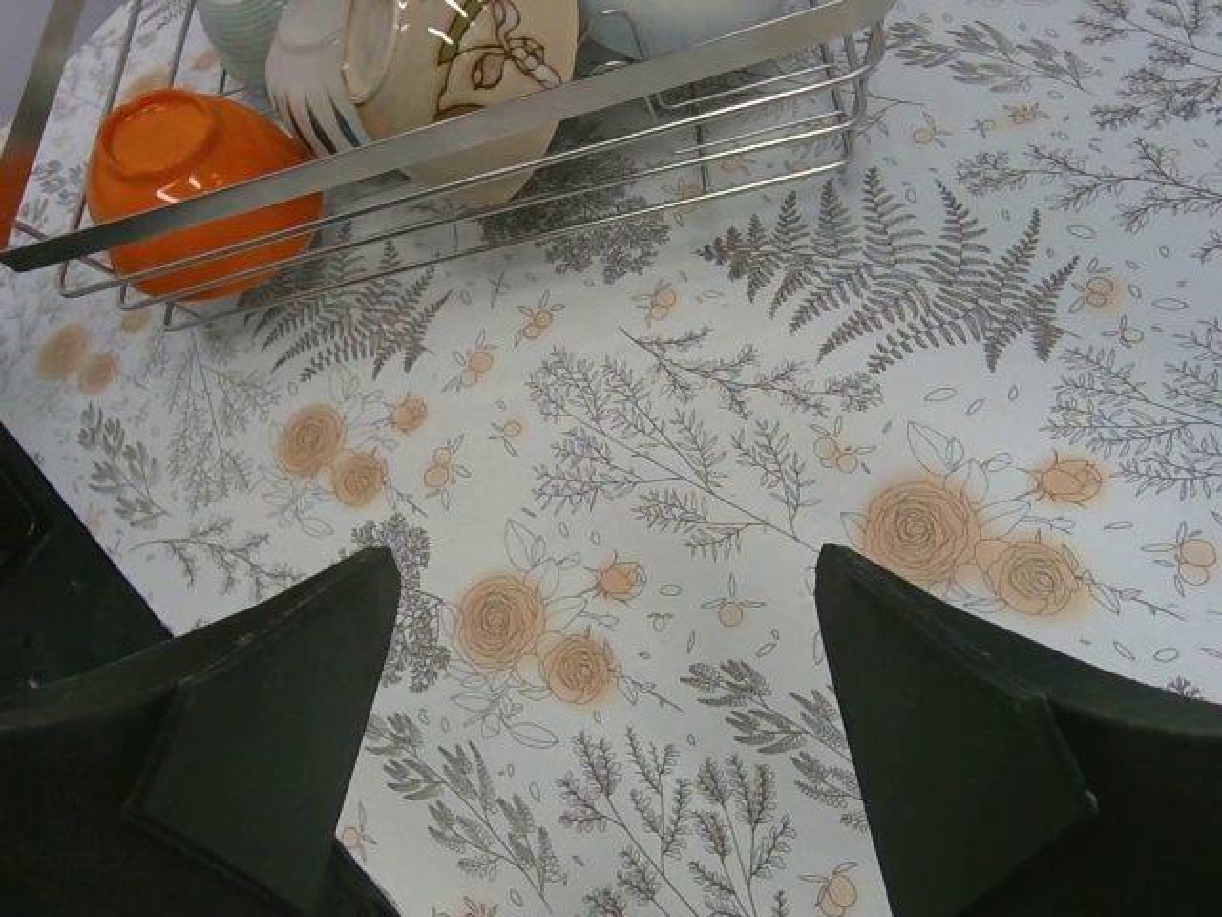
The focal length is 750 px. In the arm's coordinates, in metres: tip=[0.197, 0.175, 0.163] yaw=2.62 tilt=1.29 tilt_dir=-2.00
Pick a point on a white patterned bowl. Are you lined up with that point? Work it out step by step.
White patterned bowl: pixel (308, 90)
Going straight down, the gripper lands at: (726, 670)
Error right in the picture ≈ -0.181 m
Error up in the picture ≈ 0.278 m
Picture right, in the arm's axes = (cos(yaw), sin(yaw)) = (cos(2.62), sin(2.62)) = (-0.867, 0.498)
Picture up, in the arm's axes = (-sin(yaw), cos(yaw)) = (-0.498, -0.867)
Move = error right * picture right + error up * picture up = -0.181 * (-0.867, 0.498) + 0.278 * (-0.498, -0.867) = (0.018, -0.331) m
New position = tip + move = (0.197, 0.175) + (0.018, -0.331) = (0.215, -0.156) m
Length of the move = sqrt(0.018^2 + (-0.331)^2) = 0.331 m
Lined up (within 0.02 m)? 0.331 >= 0.02, so no
